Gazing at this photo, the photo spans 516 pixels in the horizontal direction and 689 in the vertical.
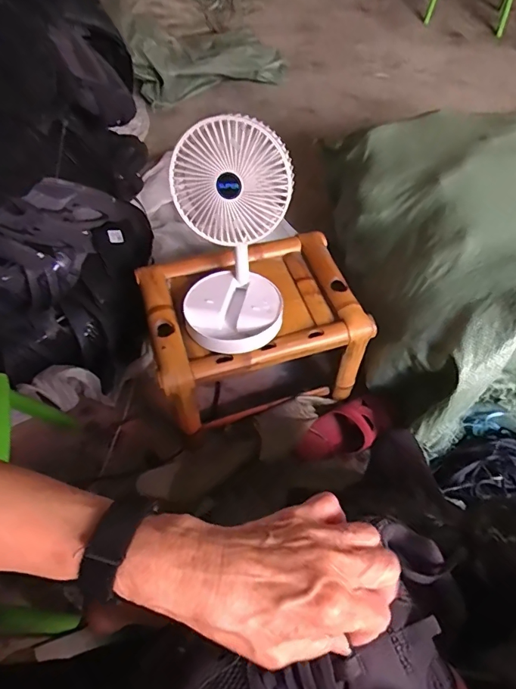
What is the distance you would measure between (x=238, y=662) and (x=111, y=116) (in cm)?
90.7

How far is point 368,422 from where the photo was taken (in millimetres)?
864

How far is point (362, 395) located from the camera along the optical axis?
34.42 inches

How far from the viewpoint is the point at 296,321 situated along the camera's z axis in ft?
2.541

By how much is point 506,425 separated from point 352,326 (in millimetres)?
425

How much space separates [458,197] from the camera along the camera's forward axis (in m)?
0.799

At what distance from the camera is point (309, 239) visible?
2.825 feet

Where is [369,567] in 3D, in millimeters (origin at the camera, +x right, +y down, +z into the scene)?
(66, 131, 258)

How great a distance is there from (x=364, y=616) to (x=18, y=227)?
729 mm

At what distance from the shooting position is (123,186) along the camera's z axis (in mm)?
1119

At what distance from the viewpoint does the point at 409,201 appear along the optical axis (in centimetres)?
87.0

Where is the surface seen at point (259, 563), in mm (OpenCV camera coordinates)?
(1, 121, 243)

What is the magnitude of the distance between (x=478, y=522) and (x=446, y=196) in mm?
598

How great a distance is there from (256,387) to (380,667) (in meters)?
0.705

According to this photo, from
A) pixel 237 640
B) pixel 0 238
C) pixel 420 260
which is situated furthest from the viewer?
pixel 420 260

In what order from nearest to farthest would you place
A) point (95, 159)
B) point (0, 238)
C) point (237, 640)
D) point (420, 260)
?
1. point (237, 640)
2. point (0, 238)
3. point (420, 260)
4. point (95, 159)

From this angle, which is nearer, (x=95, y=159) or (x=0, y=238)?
(x=0, y=238)

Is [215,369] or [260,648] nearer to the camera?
[260,648]

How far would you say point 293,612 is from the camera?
0.757 ft

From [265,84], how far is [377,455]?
1.823 meters

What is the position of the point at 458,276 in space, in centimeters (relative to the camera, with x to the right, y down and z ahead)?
(32.7, -11.0, 71.4)

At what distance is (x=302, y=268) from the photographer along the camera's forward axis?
0.828 metres

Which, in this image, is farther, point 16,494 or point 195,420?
point 195,420
